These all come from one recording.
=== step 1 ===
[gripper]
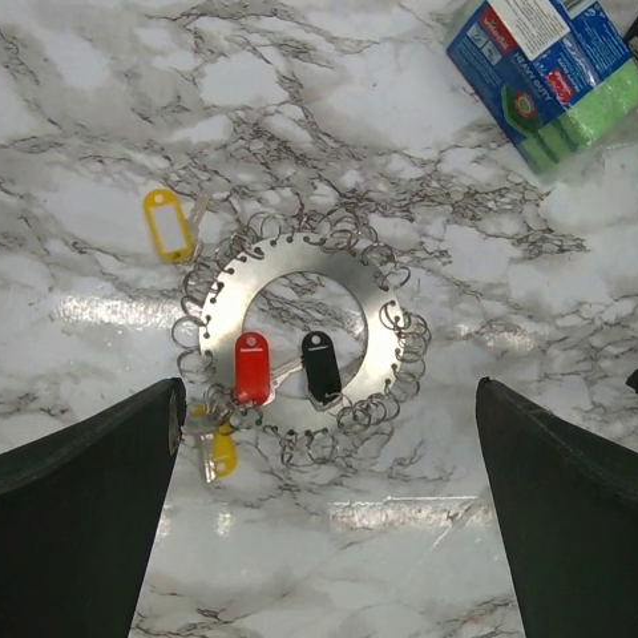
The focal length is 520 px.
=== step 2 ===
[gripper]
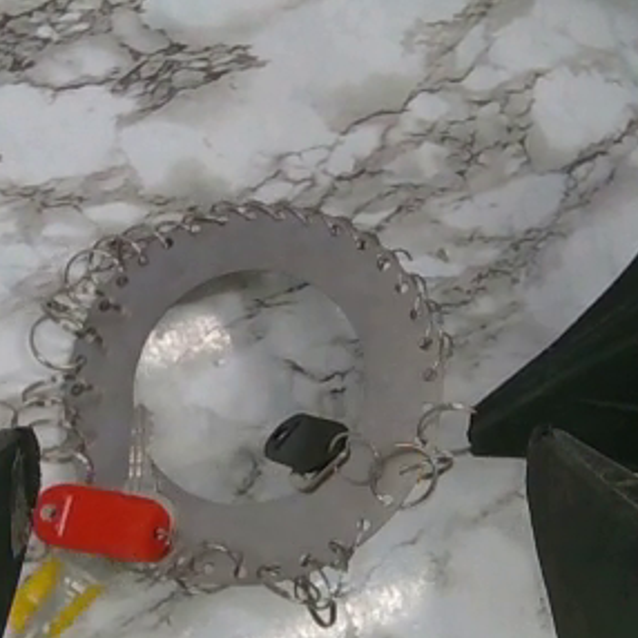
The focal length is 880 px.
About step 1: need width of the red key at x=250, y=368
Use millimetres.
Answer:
23
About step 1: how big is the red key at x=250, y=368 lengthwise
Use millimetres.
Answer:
46
